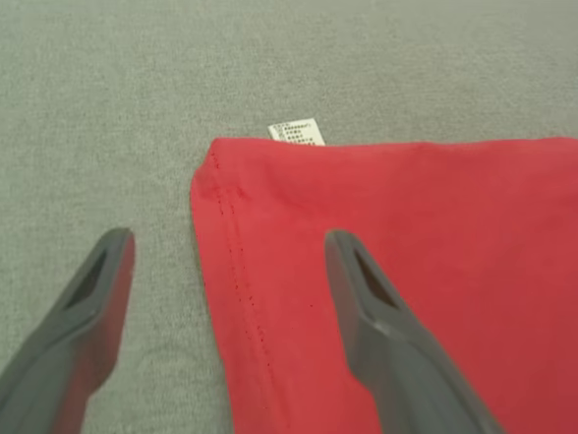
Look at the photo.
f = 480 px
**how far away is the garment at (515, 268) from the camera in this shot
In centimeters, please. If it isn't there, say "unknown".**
22.8 centimeters

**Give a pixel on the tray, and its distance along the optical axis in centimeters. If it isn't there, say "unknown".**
unknown

